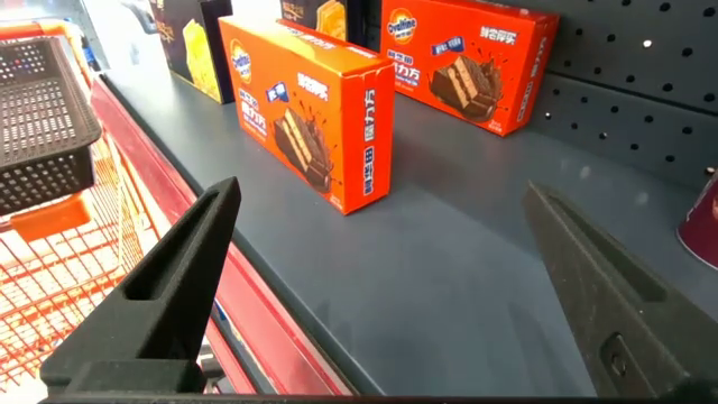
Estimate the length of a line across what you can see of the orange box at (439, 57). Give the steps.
Physical size ≈ 17.0 cm
Edges: (381, 46), (541, 78)
Apparent size = √((541 − 381)² + (78 − 46)²) = 163 px
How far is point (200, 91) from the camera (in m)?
0.421
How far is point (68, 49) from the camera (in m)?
0.724
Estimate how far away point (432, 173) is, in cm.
29.6
